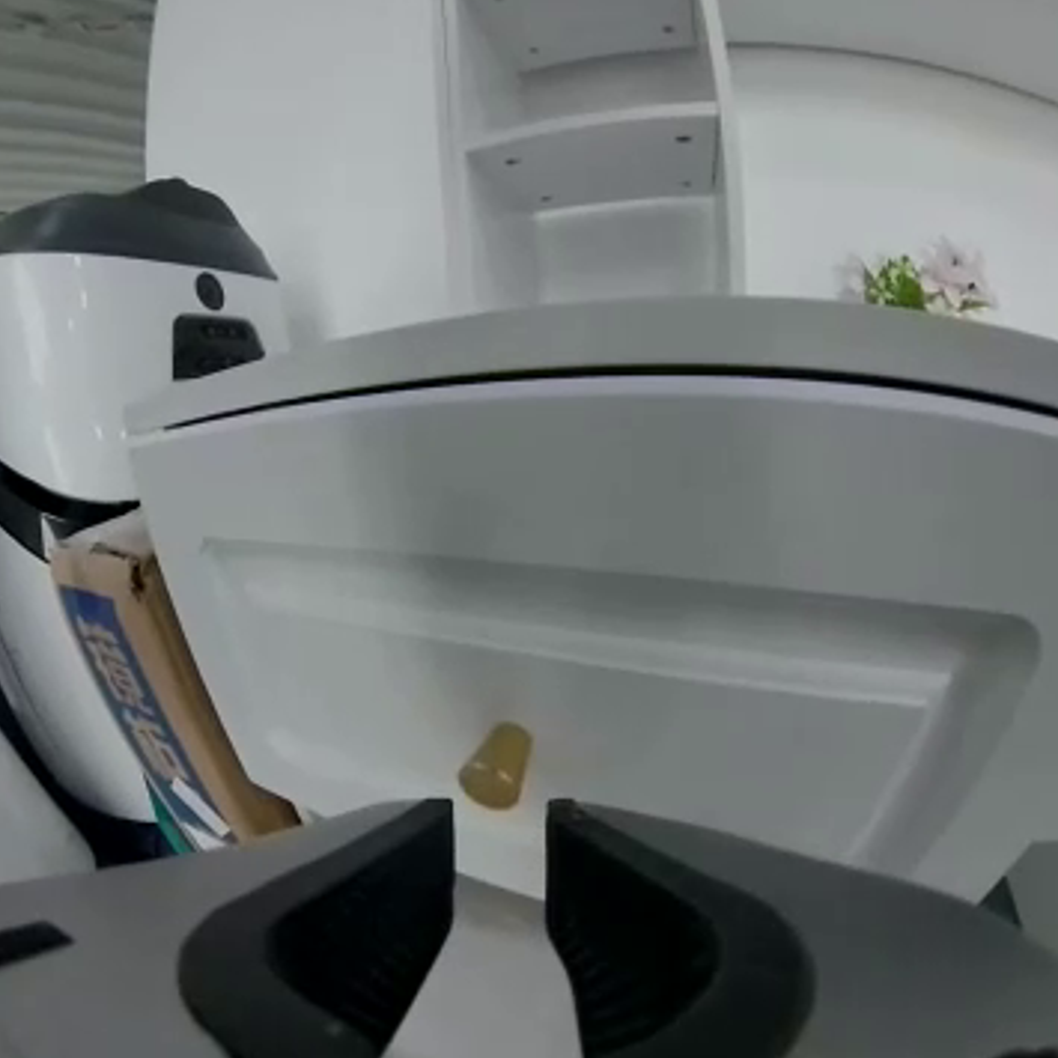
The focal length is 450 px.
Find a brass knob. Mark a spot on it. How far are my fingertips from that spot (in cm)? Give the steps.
Where the fingertips would meet: at (470, 803), depth ≈ 10.7 cm
Brass knob: at (493, 764), depth ≈ 12.6 cm
Ahead = object depth − fingertip depth = 12.6 − 10.7 = 1.9 cm
Right of the fingertips ≈ 0.6 cm
Down from the fingertips ≈ -0.3 cm
Total distance = √(ahead² + right² + down²) = √(1.9² + 0.6² + (-0.3)²) = 2.0 cm
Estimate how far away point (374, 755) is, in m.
0.185
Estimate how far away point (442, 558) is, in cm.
12.7
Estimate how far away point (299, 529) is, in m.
0.144
